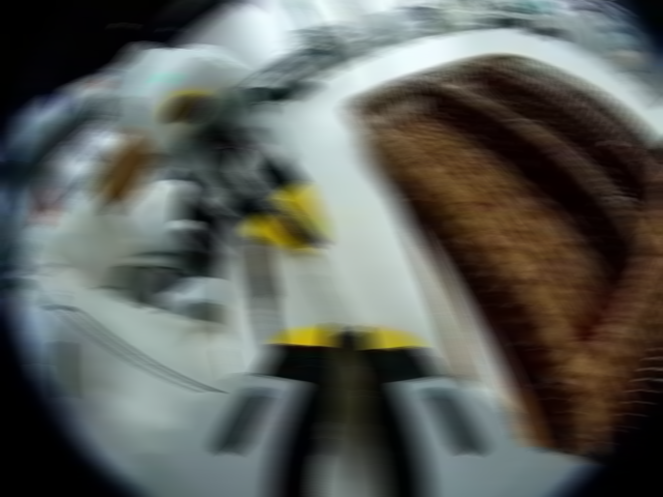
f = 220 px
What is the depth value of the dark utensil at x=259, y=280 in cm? About 17.9cm.
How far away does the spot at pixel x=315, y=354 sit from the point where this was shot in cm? About 8.0cm.
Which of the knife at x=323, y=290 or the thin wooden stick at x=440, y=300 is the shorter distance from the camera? The thin wooden stick.
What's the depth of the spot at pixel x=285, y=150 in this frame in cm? About 14.7cm.
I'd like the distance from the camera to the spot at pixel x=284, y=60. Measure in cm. About 53.5cm.
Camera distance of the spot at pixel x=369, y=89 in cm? About 32.3cm.
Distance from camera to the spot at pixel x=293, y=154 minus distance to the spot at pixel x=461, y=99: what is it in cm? About 14.8cm.
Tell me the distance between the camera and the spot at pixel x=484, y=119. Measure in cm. About 12.4cm.
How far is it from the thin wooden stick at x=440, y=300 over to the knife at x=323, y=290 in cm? About 7.8cm.
